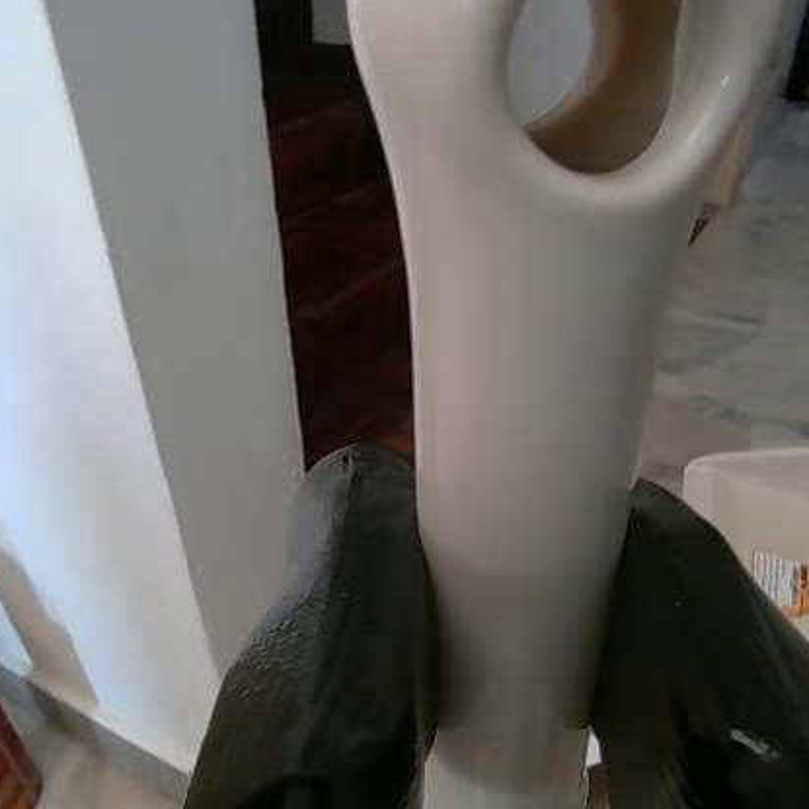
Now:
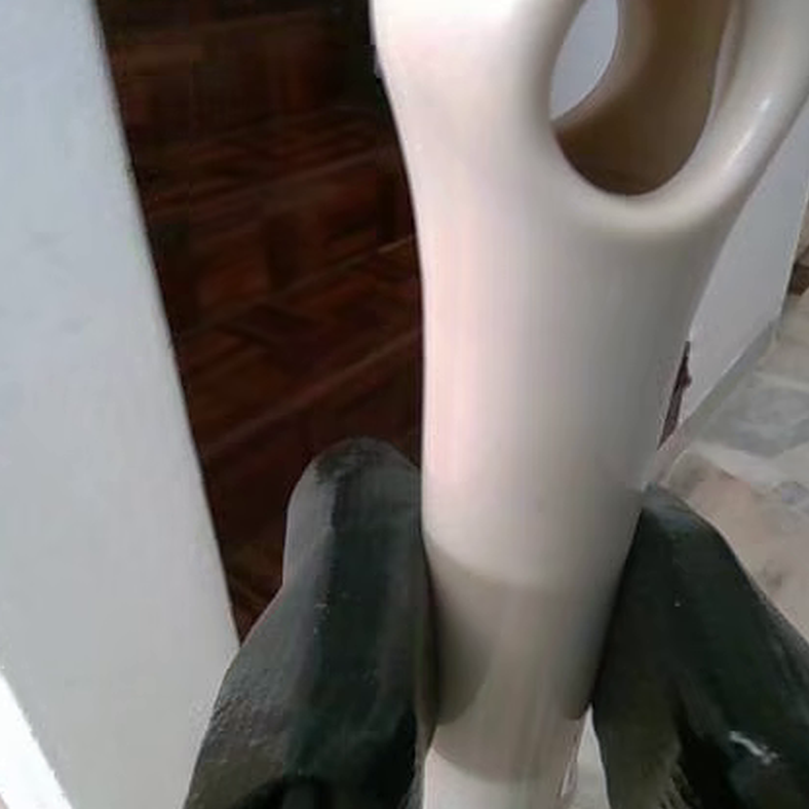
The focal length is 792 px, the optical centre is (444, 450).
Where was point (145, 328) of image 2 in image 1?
[259, 223]
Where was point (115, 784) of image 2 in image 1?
[227, 603]
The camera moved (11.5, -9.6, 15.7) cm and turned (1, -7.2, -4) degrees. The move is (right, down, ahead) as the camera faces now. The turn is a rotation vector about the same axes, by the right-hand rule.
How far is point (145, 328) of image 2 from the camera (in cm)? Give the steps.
Match in image 1: (259, 223)
Lens distortion: small
With the camera's turn undone = (259, 223) rotated by (-1, 7.2, 4) degrees = (377, 234)
Parallax in x = 377 - 145 = 232 px
Pixels from centre = 377 - 444 = -67 px
Depth = (focal length * move right - pixels from centre * move ahead) / parallax = (792 * 11.5 - (-67) * 15.7) / 232 = (9108 - (-1051.9)) / 232 = 10159.9 / 232 = 43.8 cm
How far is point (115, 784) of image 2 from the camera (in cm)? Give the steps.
Match in image 1: (227, 603)
Lens distortion: small
With the camera's turn undone = (227, 603) rotated by (-1, 7.2, 4) degrees = (320, 601)
Parallax in x = 320 - 115 = 205 px
Pixels from centre = 320 - 444 = -124 px
Depth = (focal length * move right - pixels from centre * move ahead) / parallax = (792 * 11.5 - (-124) * 15.7) / 205 = (9108 - (-1946.8)) / 205 = 11054.8 / 205 = 53.9 cm
